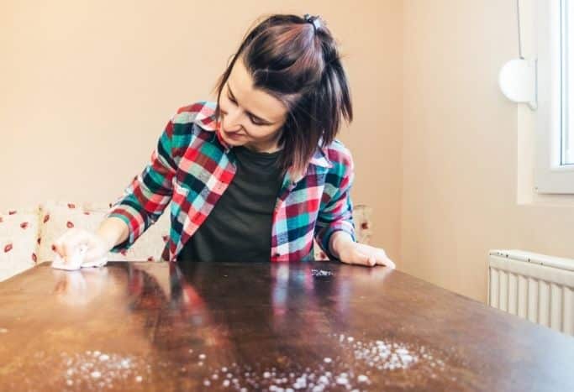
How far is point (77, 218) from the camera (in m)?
1.791
